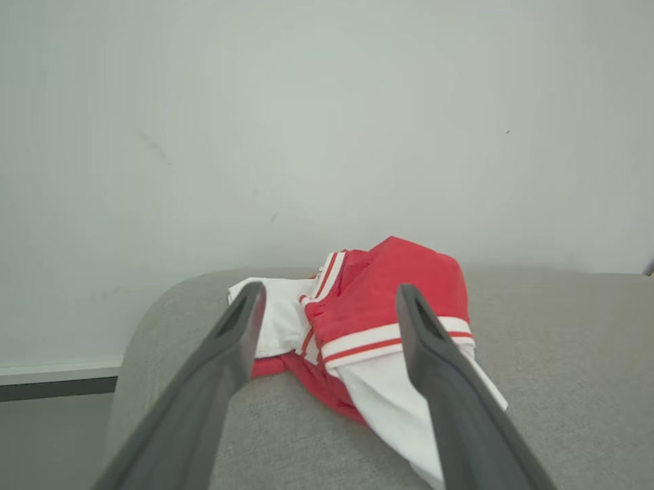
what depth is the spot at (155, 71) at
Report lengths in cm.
about 37.6 cm
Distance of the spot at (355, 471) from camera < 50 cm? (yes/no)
yes
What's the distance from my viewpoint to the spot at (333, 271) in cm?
about 27.5 cm
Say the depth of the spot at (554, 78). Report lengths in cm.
about 52.1 cm
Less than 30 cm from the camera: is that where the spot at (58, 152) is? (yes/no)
no
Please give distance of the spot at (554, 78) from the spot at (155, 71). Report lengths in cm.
about 57.1 cm
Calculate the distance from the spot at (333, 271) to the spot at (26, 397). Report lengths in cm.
about 59.1 cm
